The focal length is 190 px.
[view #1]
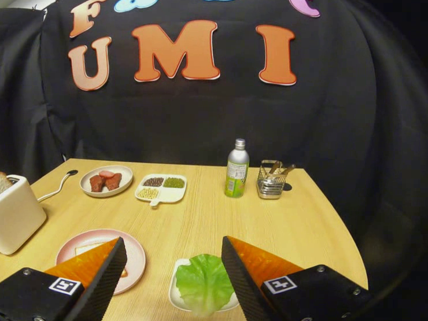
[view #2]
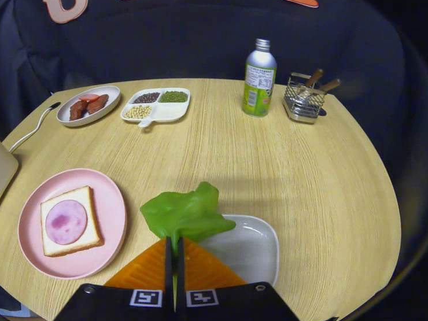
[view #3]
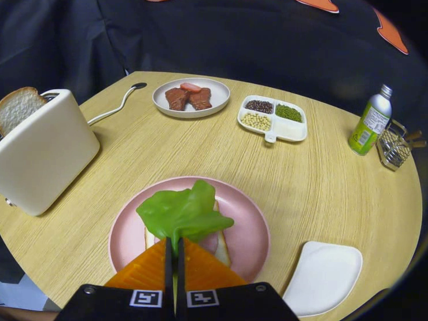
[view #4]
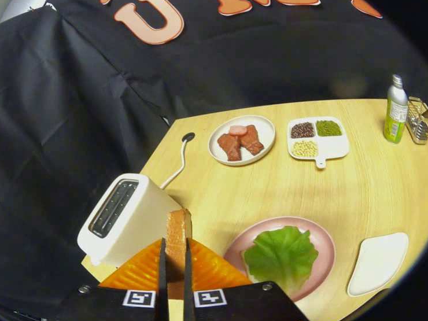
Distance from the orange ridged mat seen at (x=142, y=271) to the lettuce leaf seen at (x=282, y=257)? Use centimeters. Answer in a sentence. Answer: distance from the lettuce leaf seen at (x=282, y=257) to the orange ridged mat seen at (x=142, y=271) is roughly 27.2 cm
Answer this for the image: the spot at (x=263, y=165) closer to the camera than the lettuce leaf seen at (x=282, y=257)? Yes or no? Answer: No.
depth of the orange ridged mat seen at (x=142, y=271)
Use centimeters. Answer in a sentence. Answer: The camera is separated from the orange ridged mat seen at (x=142, y=271) by 8.2 cm.
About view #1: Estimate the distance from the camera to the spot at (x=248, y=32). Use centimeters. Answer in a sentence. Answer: The distance from the camera to the spot at (x=248, y=32) is 61.1 cm.
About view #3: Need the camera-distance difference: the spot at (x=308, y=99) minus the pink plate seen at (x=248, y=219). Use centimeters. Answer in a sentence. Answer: Compared with the pink plate seen at (x=248, y=219), the spot at (x=308, y=99) is farther from the lens by 29.4 cm.
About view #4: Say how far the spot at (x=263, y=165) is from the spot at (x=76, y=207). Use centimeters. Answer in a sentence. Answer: A string stretched from the spot at (x=263, y=165) to the spot at (x=76, y=207) would measure 87.0 cm.
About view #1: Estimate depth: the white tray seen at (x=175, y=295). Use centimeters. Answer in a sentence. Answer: Relative to the camera, the white tray seen at (x=175, y=295) sits at a depth of 25.4 cm.
